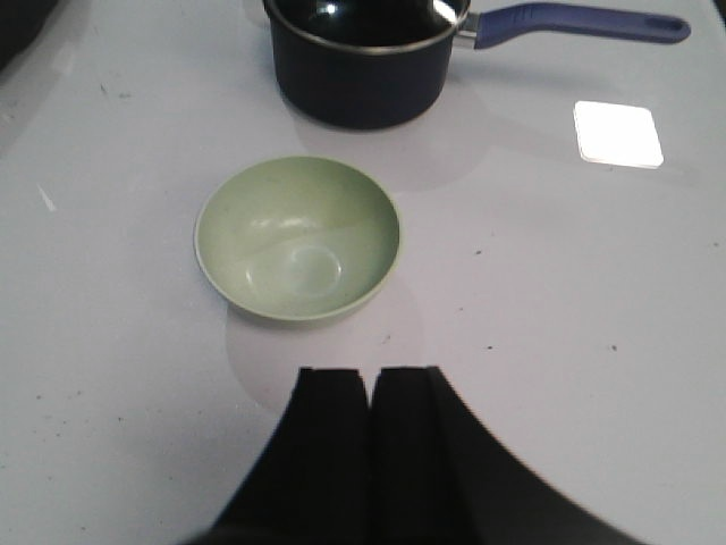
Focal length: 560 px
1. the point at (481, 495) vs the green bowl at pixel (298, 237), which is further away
green bowl at pixel (298, 237)
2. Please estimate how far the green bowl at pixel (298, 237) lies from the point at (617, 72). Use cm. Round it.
38
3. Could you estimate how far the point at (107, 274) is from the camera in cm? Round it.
40
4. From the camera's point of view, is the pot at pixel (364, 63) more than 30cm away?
Yes
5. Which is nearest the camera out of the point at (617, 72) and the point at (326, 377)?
point at (326, 377)
